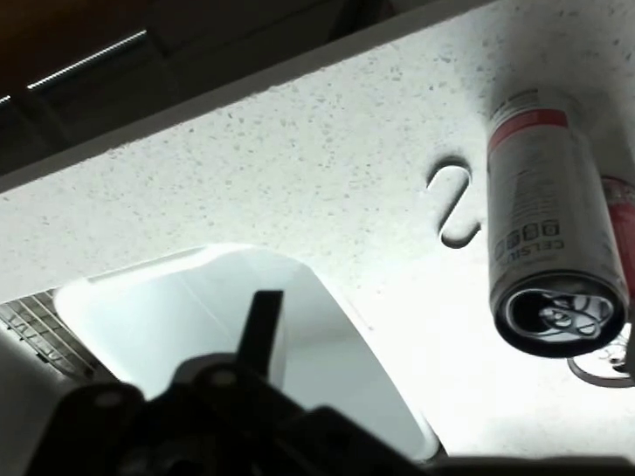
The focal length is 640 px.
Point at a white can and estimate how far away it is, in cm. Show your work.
Position in the image: (559, 288)
Opposite edges: (488, 238), (607, 210)
Span in the image = sqrt((607 - 488)^2 + (238 - 210)^2) = 122 px
True span ≈ 5.3 cm
Depth = focal length * true span / span in the image = 640 * 5.3 / 122 = 27.8 cm
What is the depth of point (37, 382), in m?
1.043
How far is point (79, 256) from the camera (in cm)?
53.4
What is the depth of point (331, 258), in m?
0.487
